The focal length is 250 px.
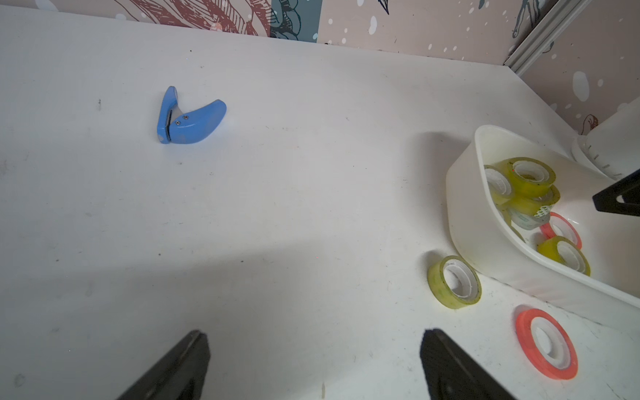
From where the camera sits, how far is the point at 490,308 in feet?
0.78

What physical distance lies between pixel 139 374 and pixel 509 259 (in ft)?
0.90

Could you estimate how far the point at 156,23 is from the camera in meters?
0.35

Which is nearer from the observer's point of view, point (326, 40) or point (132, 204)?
point (132, 204)

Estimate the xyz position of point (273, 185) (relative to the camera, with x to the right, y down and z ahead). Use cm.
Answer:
(-4.6, -1.3, 24.1)

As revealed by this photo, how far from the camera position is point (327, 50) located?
0.41 m

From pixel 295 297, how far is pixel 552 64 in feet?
2.70

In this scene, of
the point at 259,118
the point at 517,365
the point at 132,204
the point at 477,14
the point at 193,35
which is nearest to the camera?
the point at 132,204

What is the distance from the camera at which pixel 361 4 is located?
444mm

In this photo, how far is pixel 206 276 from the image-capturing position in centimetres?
18.2

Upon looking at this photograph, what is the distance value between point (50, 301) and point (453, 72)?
0.65 meters

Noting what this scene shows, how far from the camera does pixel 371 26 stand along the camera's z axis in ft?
1.57

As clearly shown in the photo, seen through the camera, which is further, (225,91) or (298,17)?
(298,17)

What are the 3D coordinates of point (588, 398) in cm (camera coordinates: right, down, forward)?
(23.5, 16.3, 21.9)

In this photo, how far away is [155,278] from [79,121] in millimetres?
161

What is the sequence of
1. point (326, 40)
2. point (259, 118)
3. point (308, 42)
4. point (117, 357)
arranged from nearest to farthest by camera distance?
point (117, 357), point (259, 118), point (308, 42), point (326, 40)

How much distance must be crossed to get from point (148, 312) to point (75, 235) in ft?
0.25

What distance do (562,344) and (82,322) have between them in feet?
1.27

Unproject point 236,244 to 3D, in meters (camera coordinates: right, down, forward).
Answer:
(-0.068, 0.034, 0.200)

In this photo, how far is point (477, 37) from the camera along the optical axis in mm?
595

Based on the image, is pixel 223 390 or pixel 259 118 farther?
pixel 259 118

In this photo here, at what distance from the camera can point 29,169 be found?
0.18 m

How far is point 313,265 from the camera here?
210 millimetres
